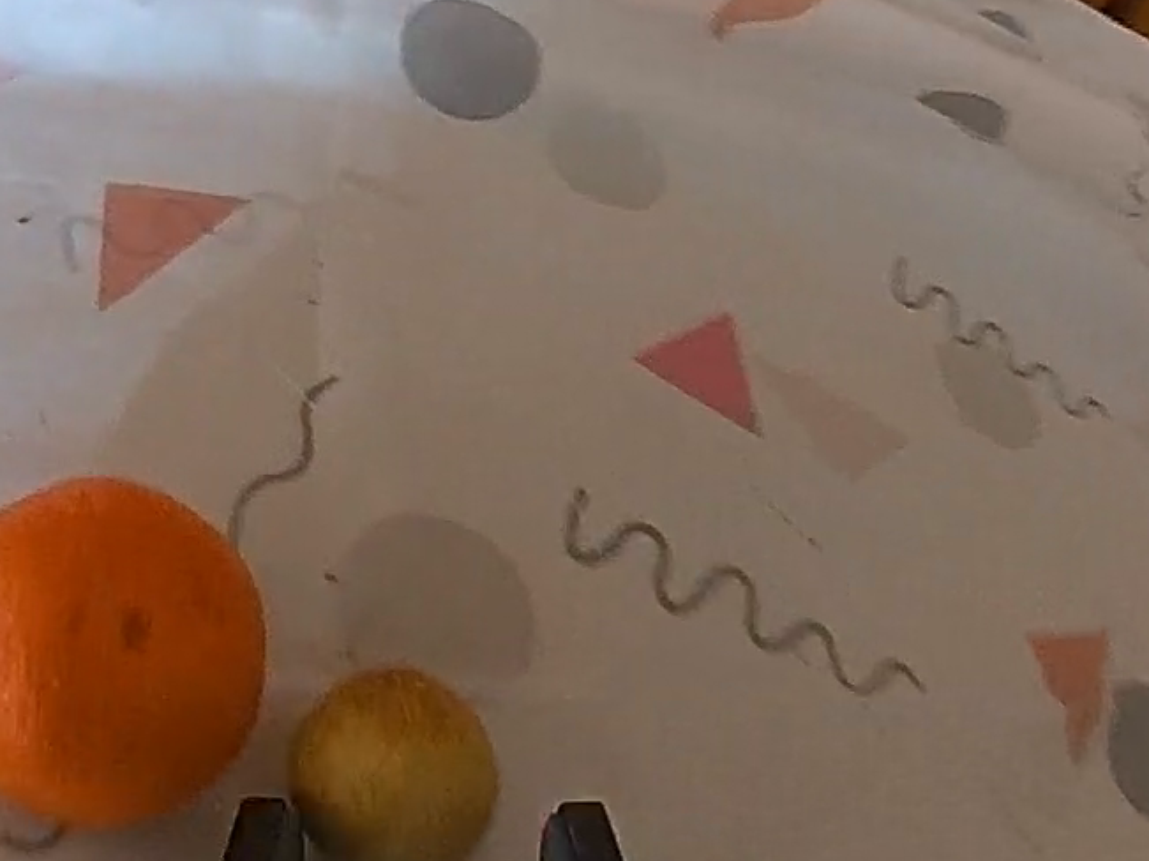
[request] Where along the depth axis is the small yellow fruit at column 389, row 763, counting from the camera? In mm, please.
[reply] 120
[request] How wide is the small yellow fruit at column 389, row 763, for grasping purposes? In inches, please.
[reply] 1.0
